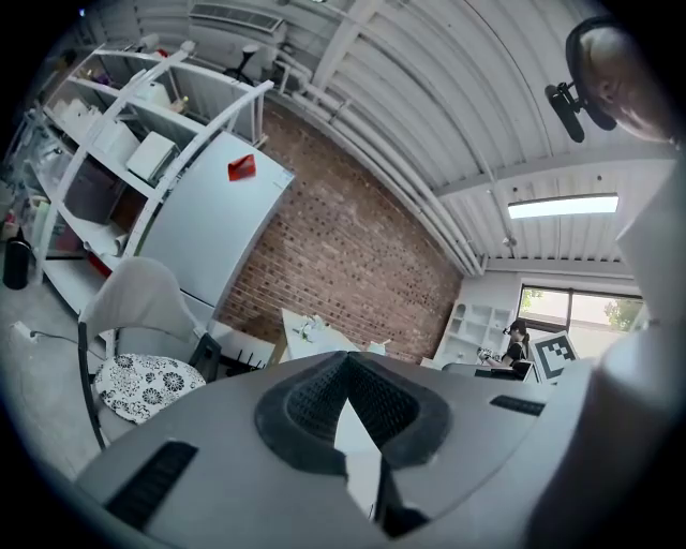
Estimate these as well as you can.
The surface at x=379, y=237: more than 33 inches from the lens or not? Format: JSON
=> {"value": true}
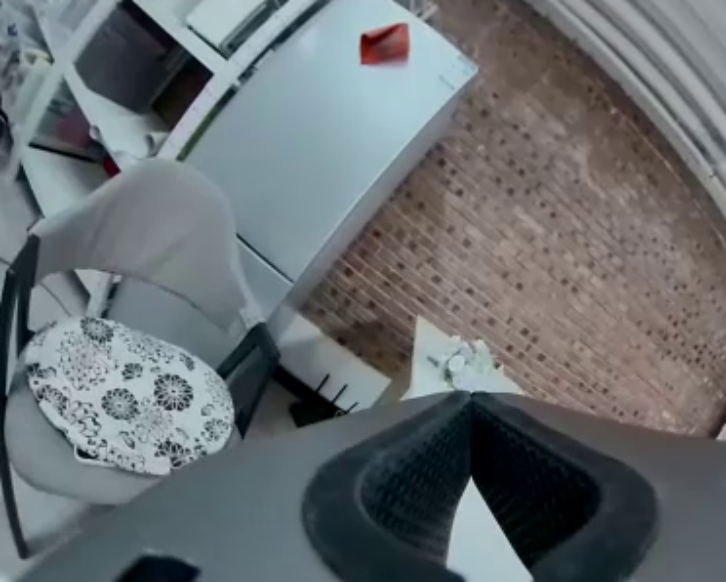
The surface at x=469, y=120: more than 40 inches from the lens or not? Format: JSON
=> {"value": true}
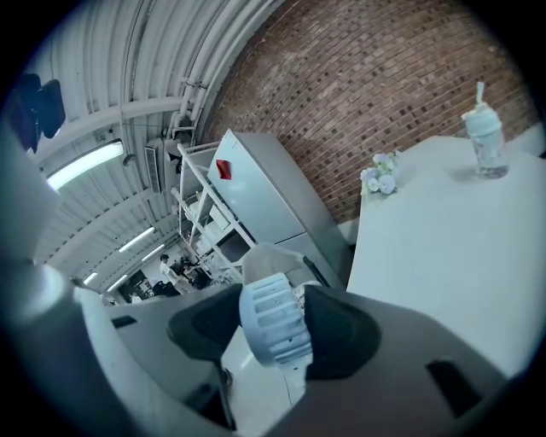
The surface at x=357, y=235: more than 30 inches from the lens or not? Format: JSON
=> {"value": true}
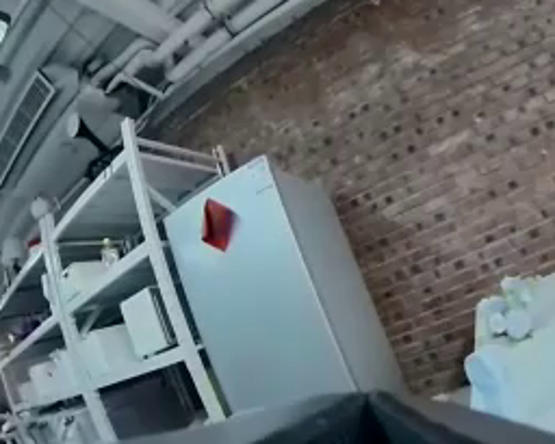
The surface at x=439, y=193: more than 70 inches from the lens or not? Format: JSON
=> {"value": false}
